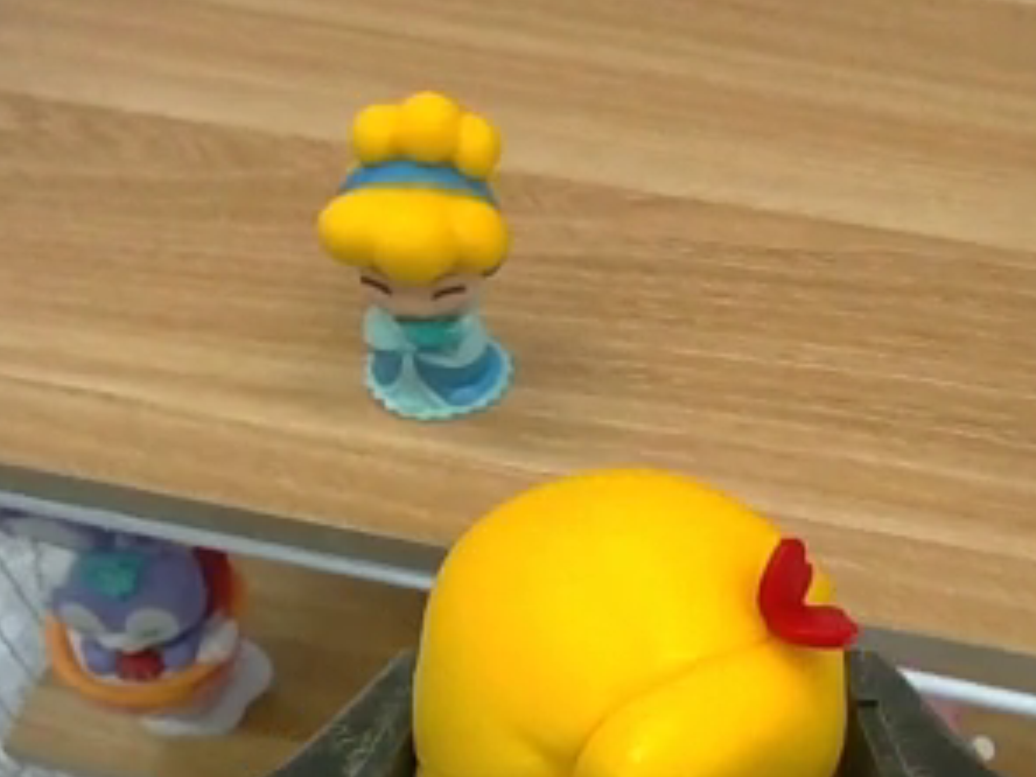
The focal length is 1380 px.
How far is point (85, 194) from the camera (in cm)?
27.8
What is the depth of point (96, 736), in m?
0.390
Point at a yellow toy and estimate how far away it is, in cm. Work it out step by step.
Pixel: (631, 656)
Edge pixels: (414, 681), (846, 724)
Size in the image = √((846 - 414)² + (724 - 681)²) = 434 px
Actual size ≈ 3.6 cm
Distance from the camera = focal length · actual size / size in the image = 1380 · 3.6 / 434 = 11.4 cm
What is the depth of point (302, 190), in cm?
28.1
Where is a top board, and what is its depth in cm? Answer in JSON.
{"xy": [873, 253], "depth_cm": 27.5}
